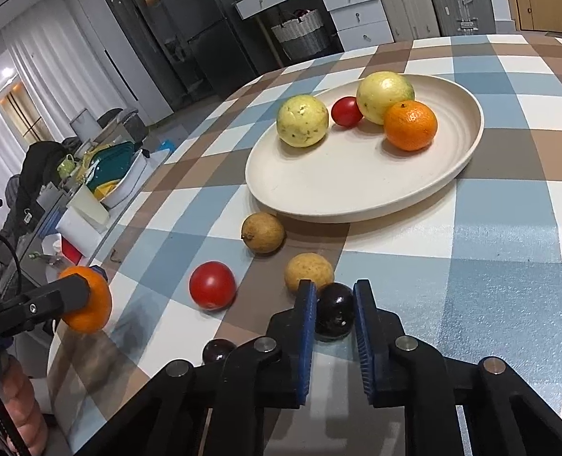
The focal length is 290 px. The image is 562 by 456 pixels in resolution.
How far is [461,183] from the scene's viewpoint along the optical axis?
0.16m

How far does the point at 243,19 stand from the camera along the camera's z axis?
1.67 meters

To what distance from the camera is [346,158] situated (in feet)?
0.76

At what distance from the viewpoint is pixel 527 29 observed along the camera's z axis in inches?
44.02

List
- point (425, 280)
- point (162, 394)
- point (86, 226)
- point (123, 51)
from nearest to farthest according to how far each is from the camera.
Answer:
point (162, 394) → point (425, 280) → point (86, 226) → point (123, 51)

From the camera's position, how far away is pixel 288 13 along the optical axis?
1.86 m

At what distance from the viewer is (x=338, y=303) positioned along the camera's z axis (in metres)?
0.13

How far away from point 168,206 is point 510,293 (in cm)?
34.8

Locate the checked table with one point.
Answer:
(554,223)

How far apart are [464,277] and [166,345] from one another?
204mm

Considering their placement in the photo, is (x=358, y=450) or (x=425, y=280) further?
(x=425, y=280)

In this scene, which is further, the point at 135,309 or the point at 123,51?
the point at 123,51

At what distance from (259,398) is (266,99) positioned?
1.486 feet

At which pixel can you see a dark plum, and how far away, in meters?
[334, 310], 0.128 meters

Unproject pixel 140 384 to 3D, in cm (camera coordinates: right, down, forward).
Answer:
(-11.3, 11.8, 17.9)

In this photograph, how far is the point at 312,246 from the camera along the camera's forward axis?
189mm

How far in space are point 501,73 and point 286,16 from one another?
7.441 feet

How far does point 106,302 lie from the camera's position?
15.3cm

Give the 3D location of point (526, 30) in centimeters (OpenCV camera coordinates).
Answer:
(168.2, -145.8, 112.8)
